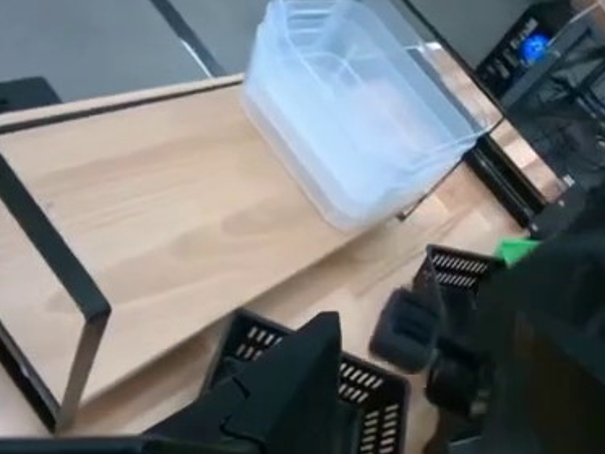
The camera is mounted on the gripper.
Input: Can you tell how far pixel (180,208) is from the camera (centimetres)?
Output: approx. 43.8 centimetres
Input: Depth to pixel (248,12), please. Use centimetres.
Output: approx. 220.6 centimetres
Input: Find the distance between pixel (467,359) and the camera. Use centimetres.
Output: approx. 29.0 centimetres
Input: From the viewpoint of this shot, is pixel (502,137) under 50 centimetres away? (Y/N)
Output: N
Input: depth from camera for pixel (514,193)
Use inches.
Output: approx. 28.8 inches
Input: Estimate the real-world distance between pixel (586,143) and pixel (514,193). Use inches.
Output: approx. 89.0 inches
